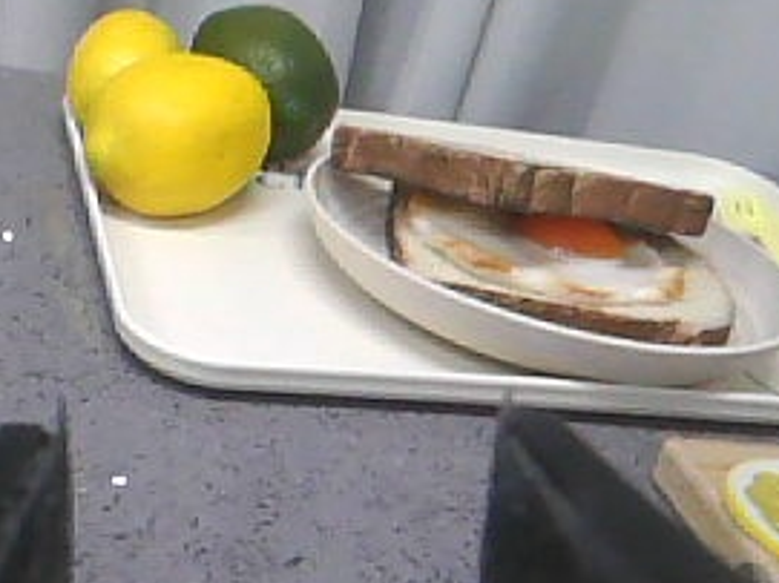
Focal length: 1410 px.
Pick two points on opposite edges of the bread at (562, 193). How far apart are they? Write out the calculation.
Physical span ≈ 15.1 cm
Opposite edges: (332, 149), (708, 222)
Span in the image = √((708 − 332)² + (222 − 149)²) = 383 px
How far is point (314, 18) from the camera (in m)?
0.736
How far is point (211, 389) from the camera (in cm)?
44.8
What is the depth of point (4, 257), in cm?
50.7
